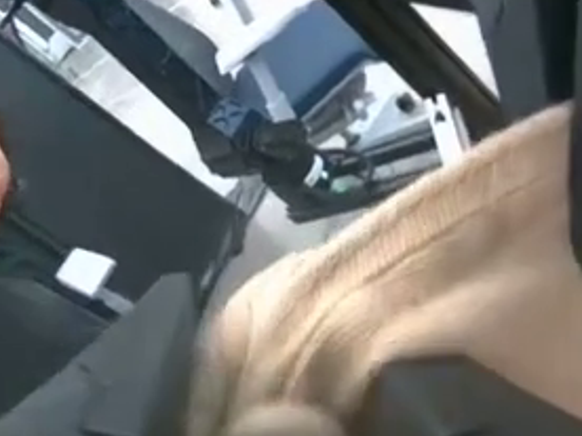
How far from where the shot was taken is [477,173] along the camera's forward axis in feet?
0.32

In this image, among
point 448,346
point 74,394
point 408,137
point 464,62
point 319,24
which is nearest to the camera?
point 74,394

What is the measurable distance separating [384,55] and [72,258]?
49.07 inches

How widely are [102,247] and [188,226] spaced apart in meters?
0.41

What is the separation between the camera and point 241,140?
28.24 inches

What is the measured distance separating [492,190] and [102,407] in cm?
6.0

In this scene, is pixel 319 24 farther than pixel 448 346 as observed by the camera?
Yes

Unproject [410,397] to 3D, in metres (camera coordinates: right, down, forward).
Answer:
(0.012, 0.018, 0.073)

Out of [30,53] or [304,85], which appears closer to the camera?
[304,85]

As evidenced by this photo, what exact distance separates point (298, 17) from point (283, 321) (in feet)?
5.75

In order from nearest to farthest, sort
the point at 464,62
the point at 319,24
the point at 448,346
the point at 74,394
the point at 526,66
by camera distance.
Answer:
the point at 74,394, the point at 448,346, the point at 526,66, the point at 464,62, the point at 319,24

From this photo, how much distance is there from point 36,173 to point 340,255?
2188 millimetres

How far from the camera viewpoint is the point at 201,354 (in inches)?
3.48

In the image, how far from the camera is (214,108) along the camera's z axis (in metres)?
0.71

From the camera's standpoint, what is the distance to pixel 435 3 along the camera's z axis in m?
0.51

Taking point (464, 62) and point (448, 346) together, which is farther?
point (464, 62)

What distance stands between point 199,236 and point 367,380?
2488mm

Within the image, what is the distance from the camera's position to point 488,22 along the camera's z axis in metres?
0.11

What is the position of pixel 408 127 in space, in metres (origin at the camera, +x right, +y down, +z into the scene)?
(0.123, -0.099, 0.760)

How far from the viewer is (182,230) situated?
248.7cm

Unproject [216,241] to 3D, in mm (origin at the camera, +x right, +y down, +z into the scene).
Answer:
(-294, 88, 2605)

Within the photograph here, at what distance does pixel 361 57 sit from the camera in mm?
1783

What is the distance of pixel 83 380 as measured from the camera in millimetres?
67
